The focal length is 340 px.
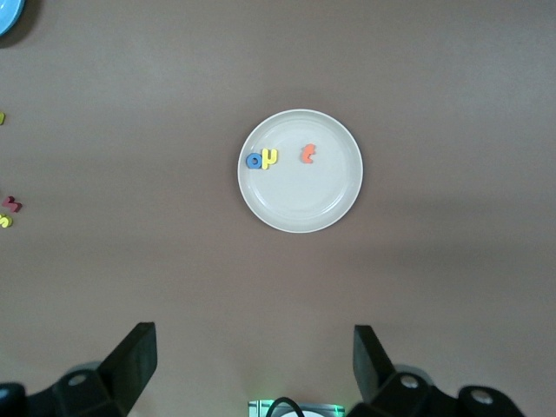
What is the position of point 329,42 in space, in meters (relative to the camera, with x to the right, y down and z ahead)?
(0.075, -0.254, 0.507)

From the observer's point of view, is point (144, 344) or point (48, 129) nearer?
point (144, 344)

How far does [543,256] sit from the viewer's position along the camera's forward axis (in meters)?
0.57

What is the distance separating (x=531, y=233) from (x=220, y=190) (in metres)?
0.53

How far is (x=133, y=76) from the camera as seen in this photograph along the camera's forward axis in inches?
21.10

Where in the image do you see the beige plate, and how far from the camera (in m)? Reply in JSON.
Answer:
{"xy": [300, 204], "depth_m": 0.568}

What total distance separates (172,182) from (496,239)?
1.846 ft

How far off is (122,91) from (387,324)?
614mm

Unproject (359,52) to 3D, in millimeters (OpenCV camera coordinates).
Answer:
(120, -239, 508)

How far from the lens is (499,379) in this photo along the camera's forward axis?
637mm

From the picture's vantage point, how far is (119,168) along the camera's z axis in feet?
1.89

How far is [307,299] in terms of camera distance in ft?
2.03

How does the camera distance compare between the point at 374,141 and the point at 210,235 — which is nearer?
the point at 374,141

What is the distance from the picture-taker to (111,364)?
115 mm

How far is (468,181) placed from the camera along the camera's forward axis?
0.55 metres

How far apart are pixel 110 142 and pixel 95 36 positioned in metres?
0.16

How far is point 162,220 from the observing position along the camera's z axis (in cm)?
59.6

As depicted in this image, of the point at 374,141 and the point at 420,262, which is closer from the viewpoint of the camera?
the point at 374,141
